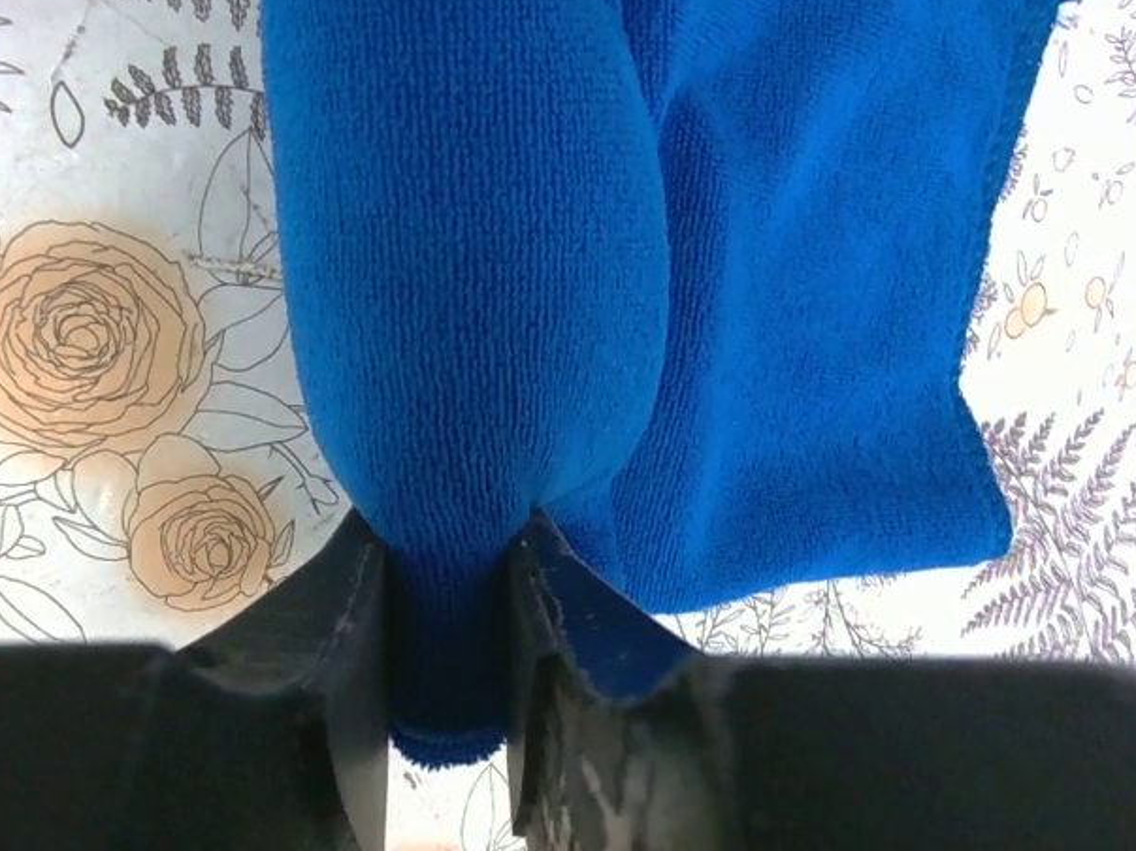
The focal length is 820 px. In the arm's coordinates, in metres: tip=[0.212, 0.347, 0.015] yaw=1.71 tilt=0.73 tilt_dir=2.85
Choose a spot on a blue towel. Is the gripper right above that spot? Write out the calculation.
Blue towel: at (643, 155)
Spot straight below the gripper: (425, 481)
Gap right in the picture: about 0.023 m
Gap up in the picture: about 0.060 m
Picture right, in the arm's axes = (cos(yaw), sin(yaw)) = (cos(1.71), sin(1.71)) = (-0.139, 0.990)
Picture up, in the arm's axes = (-sin(yaw), cos(yaw)) = (-0.990, -0.139)
Move = gap right * picture right + gap up * picture up = 0.023 * (-0.139, 0.990) + 0.060 * (-0.990, -0.139) = (-0.063, 0.014) m
New position = tip + move = (0.212, 0.347) + (-0.063, 0.014) = (0.149, 0.361) m
Length of the move = sqrt((-0.063)^2 + 0.014^2) = 0.065 m
Lined up (within 0.02 m)? 0.065 >= 0.02, so no
